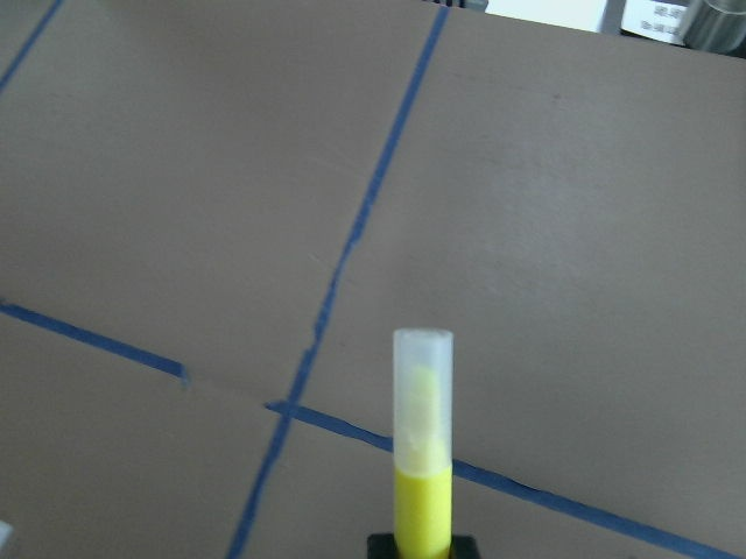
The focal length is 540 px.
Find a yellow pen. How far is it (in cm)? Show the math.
Location: (423, 352)
Opposite edges: (394, 443), (450, 443)
Size in the image = 450 - 394 = 56 px
Actual size ~ 1.4 cm
Distance = focal length * actual size / size in the image = 540 * 1.4 / 56 = 13.5 cm
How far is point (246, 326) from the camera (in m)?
0.421
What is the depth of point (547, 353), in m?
0.391
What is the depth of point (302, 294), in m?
0.426
